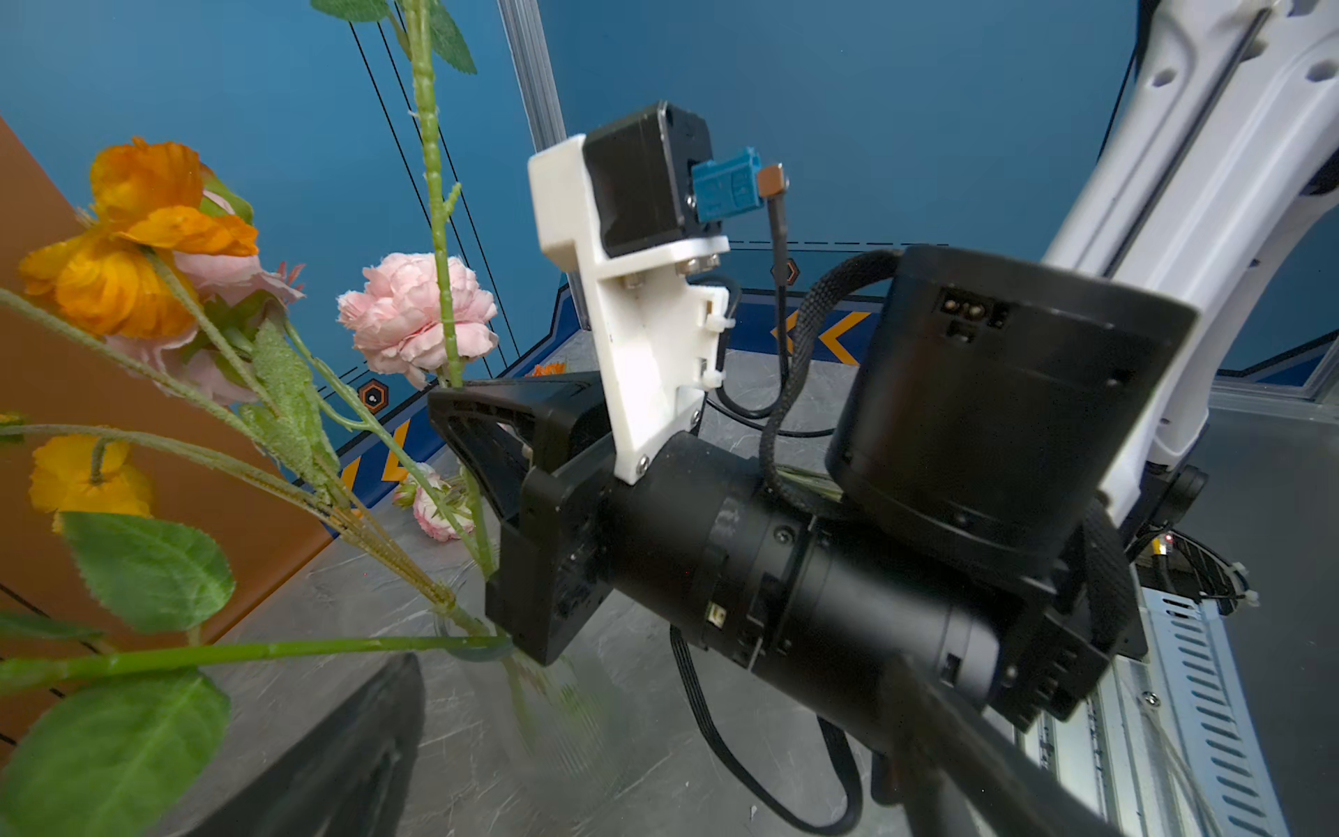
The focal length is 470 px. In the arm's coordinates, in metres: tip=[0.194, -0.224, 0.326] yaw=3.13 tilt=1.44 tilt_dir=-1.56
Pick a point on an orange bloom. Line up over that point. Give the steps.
Orange bloom: pixel (95, 271)
Where the gripper would land: below the picture
Gap right in the picture ≈ -0.192 m
Gap up in the picture ≈ 0.119 m
Picture right, in the arm's axes = (cos(yaw), sin(yaw)) = (cos(3.13), sin(3.13)) = (-1.000, 0.012)
Picture up, in the arm's axes = (-sin(yaw), cos(yaw)) = (-0.012, -1.000)
Move = gap right × picture right + gap up × picture up = -0.192 × (-1.000, 0.012) + 0.119 × (-0.012, -1.000) = (0.191, -0.121) m
New position = tip + move = (0.194, -0.224) + (0.191, -0.121) = (0.385, -0.345) m
Distance to move = √(0.191² + (-0.121)²) = 0.226 m
Already lined up (within 0.02 m)? 0.226 ≥ 0.02, so no
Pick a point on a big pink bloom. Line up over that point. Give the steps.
Big pink bloom: pixel (392, 312)
Where the gripper would land: below the picture
Gap right in the picture ≈ -0.125 m
Gap up in the picture ≈ 0.170 m
Picture right, in the arm's axes = (cos(yaw), sin(yaw)) = (cos(3.13), sin(3.13)) = (-1.000, 0.012)
Picture up, in the arm's axes = (-sin(yaw), cos(yaw)) = (-0.012, -1.000)
Move = gap right × picture right + gap up × picture up = -0.125 × (-1.000, 0.012) + 0.170 × (-0.012, -1.000) = (0.123, -0.172) m
New position = tip + move = (0.194, -0.224) + (0.123, -0.172) = (0.317, -0.396) m
Distance to move = √(0.123² + (-0.172)²) = 0.211 m
Already lined up (within 0.02 m)? 0.211 ≥ 0.02, so no
